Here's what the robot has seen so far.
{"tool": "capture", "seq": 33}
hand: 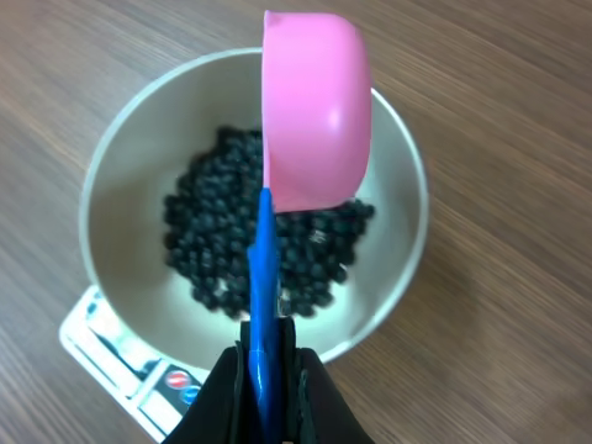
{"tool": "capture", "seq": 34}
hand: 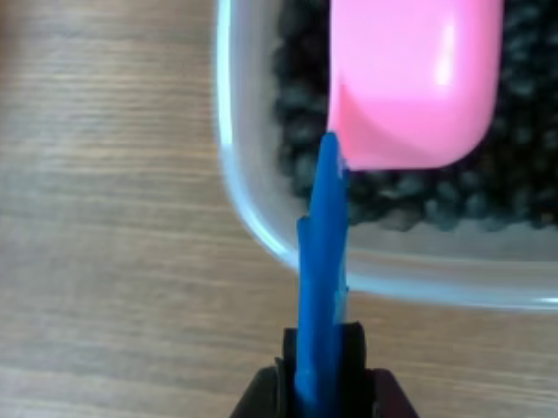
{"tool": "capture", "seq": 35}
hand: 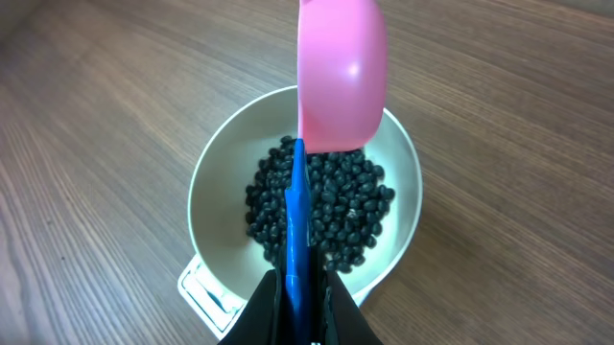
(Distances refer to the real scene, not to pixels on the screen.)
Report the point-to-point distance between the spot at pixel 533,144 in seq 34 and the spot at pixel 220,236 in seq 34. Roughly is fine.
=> Estimated: 5 inches.
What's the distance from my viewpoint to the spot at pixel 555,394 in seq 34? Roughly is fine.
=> Somewhere near 9 inches.
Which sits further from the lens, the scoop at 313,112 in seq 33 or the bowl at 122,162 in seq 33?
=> Probably the bowl.
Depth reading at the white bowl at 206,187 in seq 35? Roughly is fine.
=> About 10 inches.
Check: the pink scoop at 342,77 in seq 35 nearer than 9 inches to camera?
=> yes
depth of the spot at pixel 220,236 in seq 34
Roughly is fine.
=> 9 inches or so.
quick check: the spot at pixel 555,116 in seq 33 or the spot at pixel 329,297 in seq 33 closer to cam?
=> Closer: the spot at pixel 329,297 in seq 33
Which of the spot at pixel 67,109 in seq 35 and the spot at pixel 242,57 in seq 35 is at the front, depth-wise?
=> Pretty sure it's the spot at pixel 242,57 in seq 35.
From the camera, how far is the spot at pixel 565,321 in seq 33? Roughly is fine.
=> 10 inches.
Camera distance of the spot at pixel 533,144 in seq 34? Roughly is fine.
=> It's roughly 7 inches from the lens.
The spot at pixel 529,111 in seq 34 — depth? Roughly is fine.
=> I'd estimate 7 inches.
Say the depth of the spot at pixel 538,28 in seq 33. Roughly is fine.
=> 13 inches.
